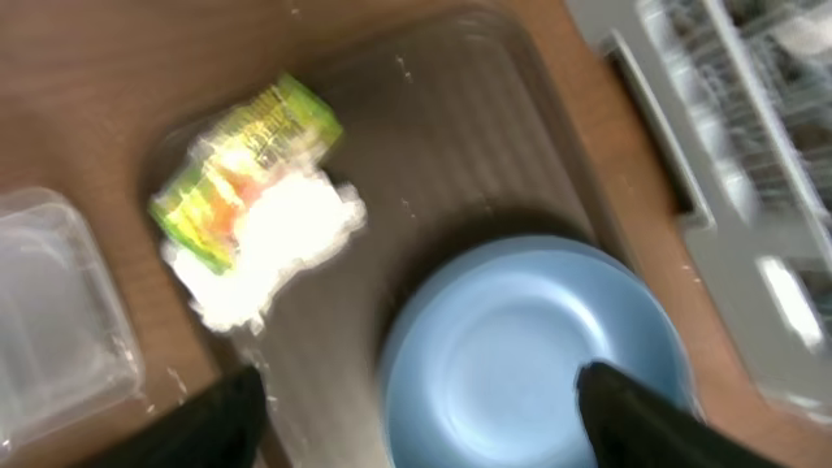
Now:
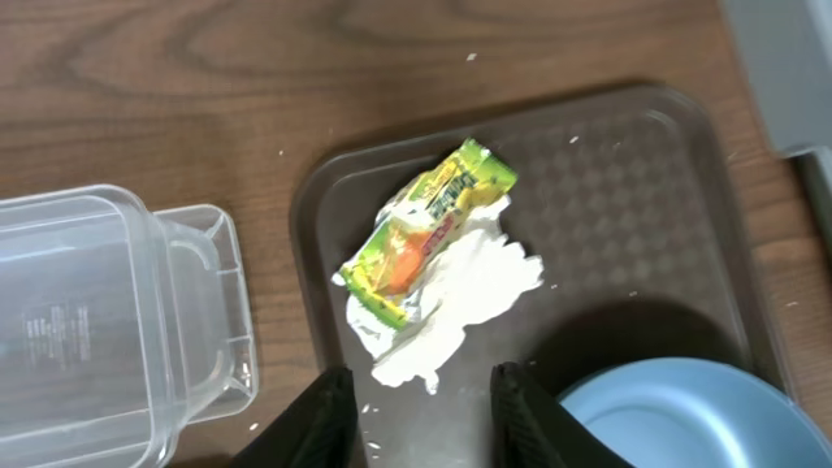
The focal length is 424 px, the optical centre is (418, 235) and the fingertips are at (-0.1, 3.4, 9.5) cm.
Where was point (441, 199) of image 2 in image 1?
[271, 147]
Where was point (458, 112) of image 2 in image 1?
[293, 66]
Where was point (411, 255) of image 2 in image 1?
[242, 204]
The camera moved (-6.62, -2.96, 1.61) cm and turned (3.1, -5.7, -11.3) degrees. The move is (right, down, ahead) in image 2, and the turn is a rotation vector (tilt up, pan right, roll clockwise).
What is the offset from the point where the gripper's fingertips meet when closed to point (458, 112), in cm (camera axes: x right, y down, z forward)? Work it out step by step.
Same point in image 1: (293, 66)
Lens distortion: small
With the camera's turn undone = (293, 66) rotated by (-3.1, 5.7, 11.3) degrees = (371, 79)
Shift in x = 371 - 458 = -87 px
Pixels from centre = 371 - 418 = -47 px
Depth = (focal length * move right - pixels from centre * move ahead) / shift = (424 * (-6.62) - (-47) * 1.61) / (-87) = (-2806.88 - (-75.67)) / (-87) = -2731.21 / (-87) = 31.4 cm
Right of the camera = (x - centre x) * depth / focal length = (458 - 418) * 31.4 / 424 = 3.0 cm
Down from the camera = (y - centre y) * depth / focal length = (112 - 235) * 31.4 / 424 = -9.1 cm
Offset = (right, down, depth) - fingertips = (3.0, -9.1, 31.4) - (-0.1, 3.4, 9.5) = (3.1, -12.5, 21.9) cm
Would closing now pinch that exact spot? no
